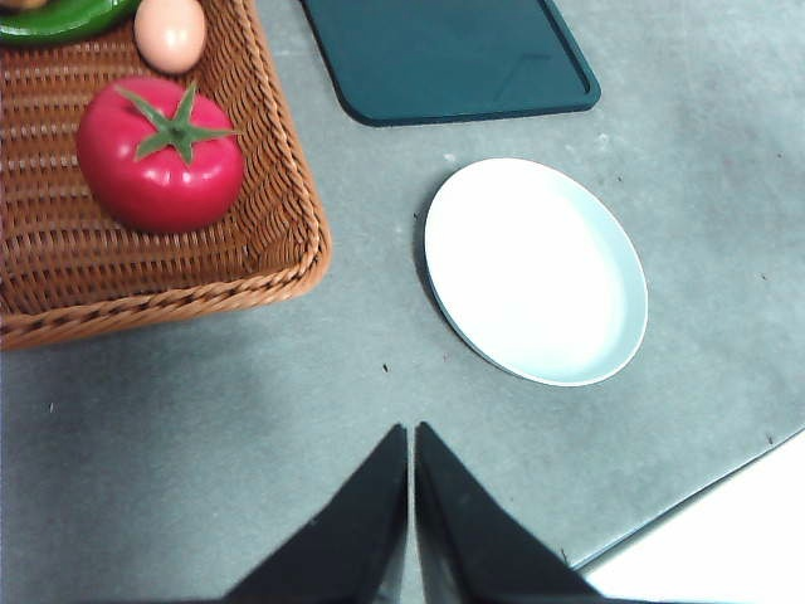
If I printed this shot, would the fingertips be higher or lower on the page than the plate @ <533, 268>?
lower
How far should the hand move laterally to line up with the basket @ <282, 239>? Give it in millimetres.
76mm to the left
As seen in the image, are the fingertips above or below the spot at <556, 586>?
above
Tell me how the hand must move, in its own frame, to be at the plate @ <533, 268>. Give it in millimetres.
93mm to the right, 58mm down, 317mm forward
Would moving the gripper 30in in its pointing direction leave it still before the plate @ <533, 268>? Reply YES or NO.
NO
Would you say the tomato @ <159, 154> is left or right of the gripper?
left
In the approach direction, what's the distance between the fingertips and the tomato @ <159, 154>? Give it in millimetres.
187mm
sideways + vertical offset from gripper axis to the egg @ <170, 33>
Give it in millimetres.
150mm to the left, 103mm up
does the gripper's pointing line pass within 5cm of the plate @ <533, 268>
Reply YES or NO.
NO
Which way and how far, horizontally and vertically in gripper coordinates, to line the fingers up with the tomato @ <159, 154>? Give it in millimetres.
126mm to the left, 40mm up
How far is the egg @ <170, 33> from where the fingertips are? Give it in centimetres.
33.9cm
